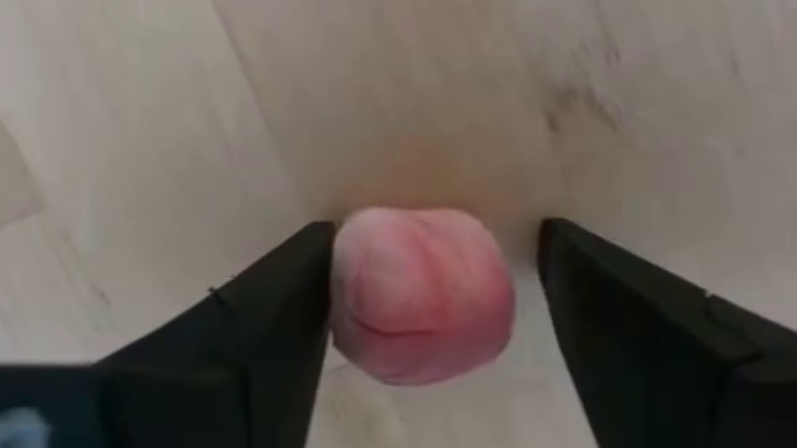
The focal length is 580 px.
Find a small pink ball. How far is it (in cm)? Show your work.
Position in the image: (419, 282)
Edges: (332, 296), (513, 296)
Size in pixels = 513 - 332 = 181 px
Actual size: about 2.6 cm
Distance = focal length * actual size / size in pixels = 580 * 2.6 / 181 = 8.3 cm
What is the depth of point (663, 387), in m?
0.07
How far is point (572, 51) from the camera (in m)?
0.09
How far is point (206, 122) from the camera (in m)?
0.10
